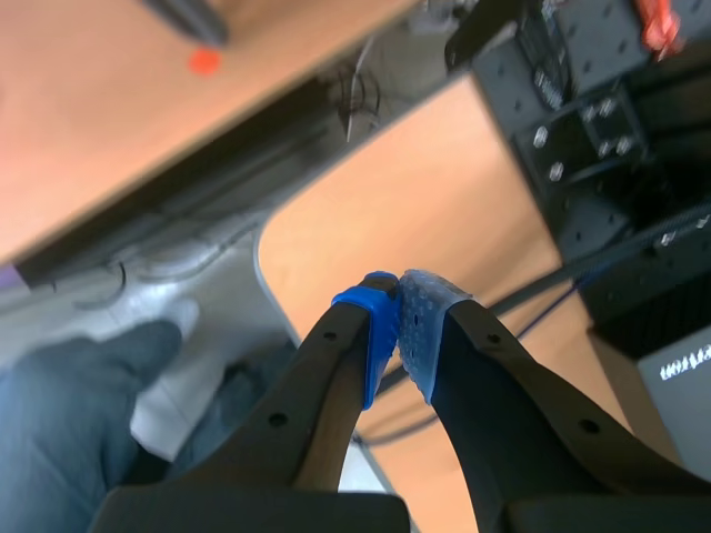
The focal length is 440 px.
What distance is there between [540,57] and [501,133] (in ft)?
0.20

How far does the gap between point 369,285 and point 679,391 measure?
31.1 centimetres

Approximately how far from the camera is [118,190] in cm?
38.4

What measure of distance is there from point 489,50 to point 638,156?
0.14 m

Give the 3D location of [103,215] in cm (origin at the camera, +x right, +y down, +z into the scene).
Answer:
(-31.0, -7.2, 52.5)

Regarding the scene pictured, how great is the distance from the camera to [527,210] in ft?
1.20

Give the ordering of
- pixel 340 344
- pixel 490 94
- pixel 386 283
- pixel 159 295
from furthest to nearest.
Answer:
pixel 159 295
pixel 490 94
pixel 386 283
pixel 340 344

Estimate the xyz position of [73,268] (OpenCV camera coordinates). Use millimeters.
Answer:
(-370, -9, 562)

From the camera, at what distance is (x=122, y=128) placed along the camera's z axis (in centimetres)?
37.0

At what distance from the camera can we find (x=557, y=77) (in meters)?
0.33

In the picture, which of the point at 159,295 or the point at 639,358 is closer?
the point at 639,358

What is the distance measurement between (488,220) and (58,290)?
1.06m

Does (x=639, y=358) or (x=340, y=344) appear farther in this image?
(x=639, y=358)

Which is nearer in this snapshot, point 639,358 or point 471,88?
point 639,358

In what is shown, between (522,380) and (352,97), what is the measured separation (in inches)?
37.19

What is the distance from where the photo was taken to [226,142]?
507mm

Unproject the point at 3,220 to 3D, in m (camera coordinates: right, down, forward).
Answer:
(-0.321, -0.049, 0.390)

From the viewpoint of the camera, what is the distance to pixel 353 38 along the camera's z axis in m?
0.35

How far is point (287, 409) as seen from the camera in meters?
0.07

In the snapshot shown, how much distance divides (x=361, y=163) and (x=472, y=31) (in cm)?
16.7

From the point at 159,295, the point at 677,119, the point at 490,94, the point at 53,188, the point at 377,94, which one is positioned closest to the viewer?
the point at 677,119

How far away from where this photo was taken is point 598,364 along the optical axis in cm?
39.0

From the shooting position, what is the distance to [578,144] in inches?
13.20
